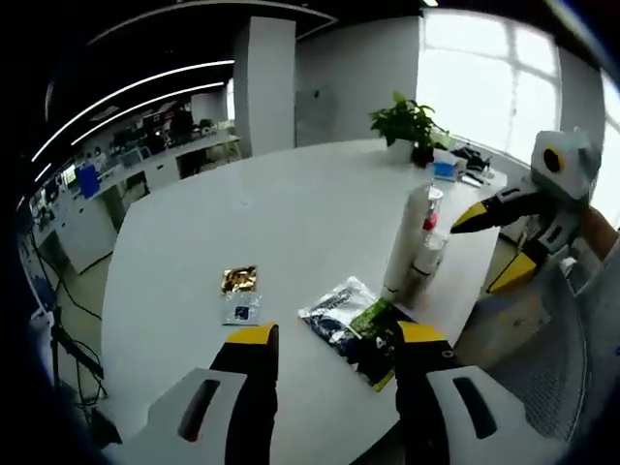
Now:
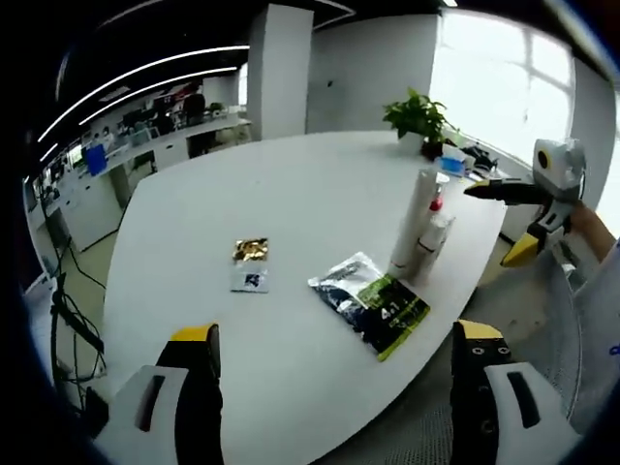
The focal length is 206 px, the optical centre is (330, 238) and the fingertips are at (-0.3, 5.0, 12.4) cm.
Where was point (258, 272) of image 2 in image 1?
[247, 304]
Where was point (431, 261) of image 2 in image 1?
[427, 283]
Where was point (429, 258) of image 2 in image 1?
[425, 281]
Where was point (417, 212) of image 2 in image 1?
[409, 234]
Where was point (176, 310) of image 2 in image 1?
[171, 344]
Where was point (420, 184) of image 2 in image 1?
[412, 205]
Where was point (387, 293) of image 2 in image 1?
[382, 320]
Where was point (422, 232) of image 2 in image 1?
[416, 255]
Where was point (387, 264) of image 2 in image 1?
[381, 288]
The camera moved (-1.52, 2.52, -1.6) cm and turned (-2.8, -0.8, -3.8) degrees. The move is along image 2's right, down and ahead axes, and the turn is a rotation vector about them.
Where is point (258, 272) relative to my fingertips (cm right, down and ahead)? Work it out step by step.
In image 1: (247, 304)
Lens distortion: too large to triangulate
Depth by eye ≈ 31.3 cm
Right of the camera ≈ -11.6 cm
Down from the camera ≈ 5.5 cm
From the fingertips = (right, down, depth) − fingertips = (-11.6, 5.5, 31.3) − (-0.3, 5.0, 12.4) = (-11.3, 0.5, 18.9) cm
Between the fingers? no
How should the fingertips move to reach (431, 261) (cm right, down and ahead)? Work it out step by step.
In image 1: (427, 283)
Lens distortion: too large to triangulate
Depth by eye ≈ 27.3 cm
Right of the camera ≈ 14.8 cm
Down from the camera ≈ 3.3 cm
From the fingertips = (right, down, depth) − fingertips = (14.8, 3.3, 27.3) − (-0.3, 5.0, 12.4) = (15.1, -1.7, 14.9) cm
Between the fingers? no
